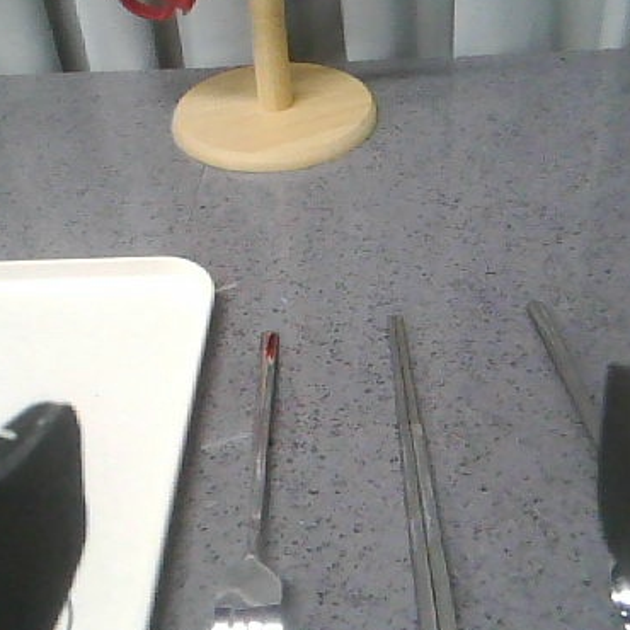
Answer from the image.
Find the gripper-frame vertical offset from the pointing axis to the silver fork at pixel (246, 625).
For the arm to point straight at the silver fork at pixel (246, 625), its up/down shift in the gripper's frame is 17.1cm down.

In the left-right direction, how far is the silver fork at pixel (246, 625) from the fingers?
The left/right gap between the gripper fingers and the silver fork at pixel (246, 625) measures 3.4cm left.

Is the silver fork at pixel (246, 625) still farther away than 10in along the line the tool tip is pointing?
no

